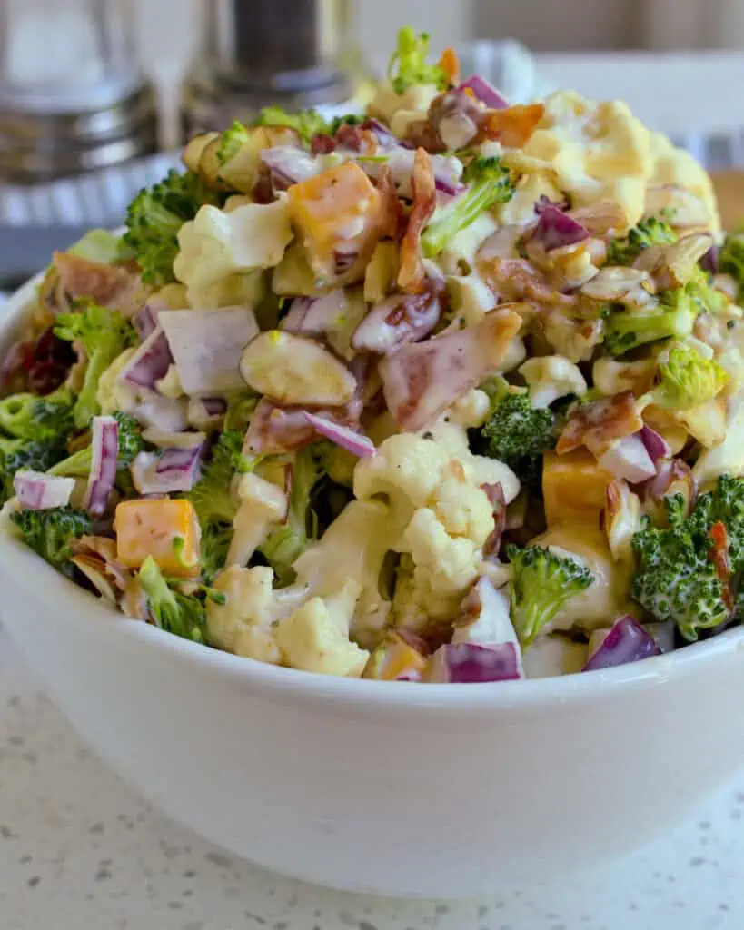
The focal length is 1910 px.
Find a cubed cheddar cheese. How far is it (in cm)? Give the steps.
Position in the image: (337, 219)
Edges: (334, 167), (340, 276)
Span in pixels = √((340 - 334)² + (276 - 167)²) = 109 px
Real span ≈ 1.9 cm
Depth = focal length · real span / span in pixels = 1910 · 1.9 / 109 = 33.3 cm
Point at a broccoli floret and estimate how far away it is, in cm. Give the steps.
Position in the image: (679, 570)
Edges: (666, 498), (692, 641)
Span in pixels = √((692 - 666)² + (641 - 498)²) = 145 px
Real span ≈ 2.4 cm
Depth = focal length · real span / span in pixels = 1910 · 2.4 / 145 = 31.6 cm
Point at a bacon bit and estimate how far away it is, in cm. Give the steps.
Position in the image: (417, 223)
Edges: (409, 292), (426, 153)
Span in pixels = √((426 - 409)² + (292 - 153)²) = 140 px
Real span ≈ 2.4 cm
Depth = focal length · real span / span in pixels = 1910 · 2.4 / 140 = 32.7 cm
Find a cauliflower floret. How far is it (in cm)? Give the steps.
Position in the image: (230, 244)
Edges: (173, 273), (288, 214)
Span in pixels = √((288 - 173)² + (273 - 214)²) = 129 px
Real span ≈ 2.2 cm
Depth = focal length · real span / span in pixels = 1910 · 2.2 / 129 = 32.6 cm
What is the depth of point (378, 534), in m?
0.325
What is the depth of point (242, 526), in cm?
32.4
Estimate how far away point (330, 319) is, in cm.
33.3
